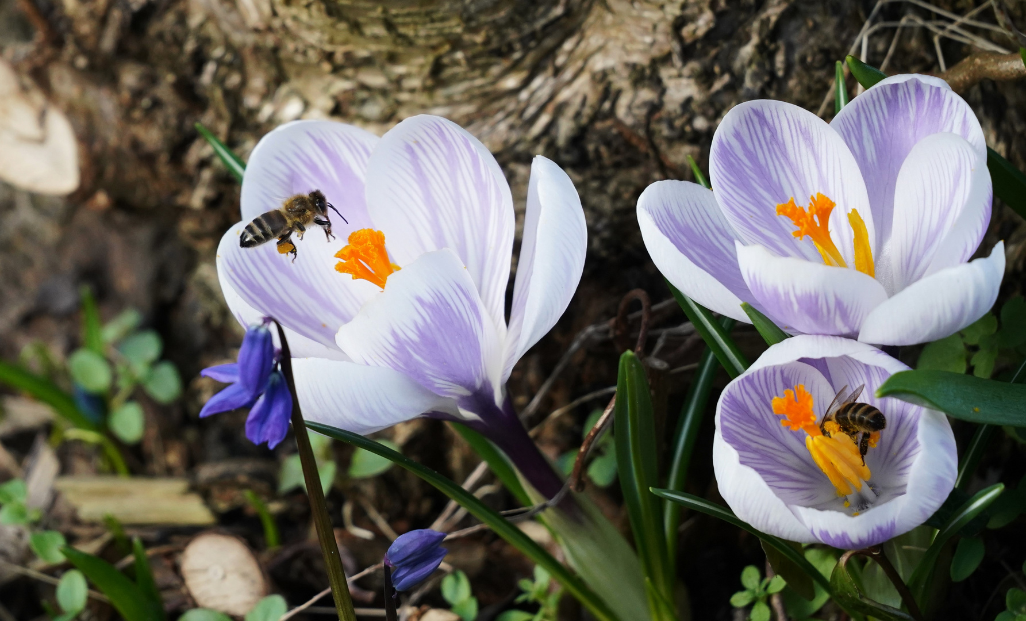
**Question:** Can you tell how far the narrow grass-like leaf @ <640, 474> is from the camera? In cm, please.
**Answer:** 18.1 cm

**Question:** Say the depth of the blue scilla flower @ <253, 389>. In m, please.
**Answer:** 0.147 m

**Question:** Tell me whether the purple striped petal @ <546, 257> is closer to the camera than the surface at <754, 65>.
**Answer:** yes

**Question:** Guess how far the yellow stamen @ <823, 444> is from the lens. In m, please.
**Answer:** 0.158 m

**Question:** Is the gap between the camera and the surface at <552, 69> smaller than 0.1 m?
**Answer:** no

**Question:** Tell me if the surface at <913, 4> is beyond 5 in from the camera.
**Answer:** yes

